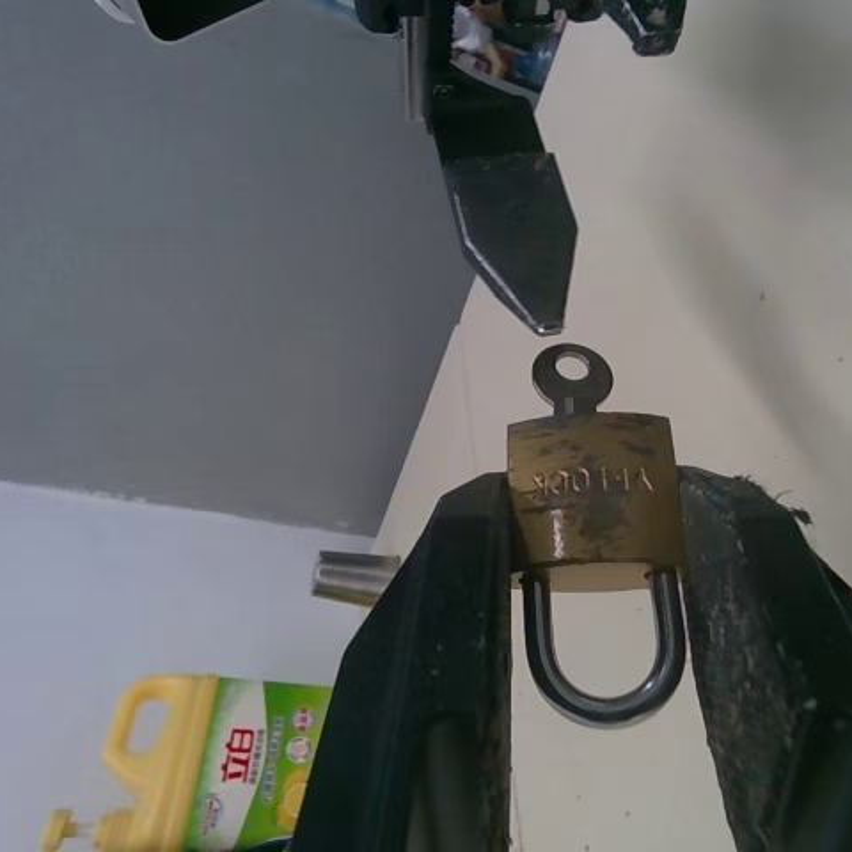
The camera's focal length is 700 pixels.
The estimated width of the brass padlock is 0.021 m.
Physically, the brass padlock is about 0.060 m in length.
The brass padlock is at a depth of 0.094 m.
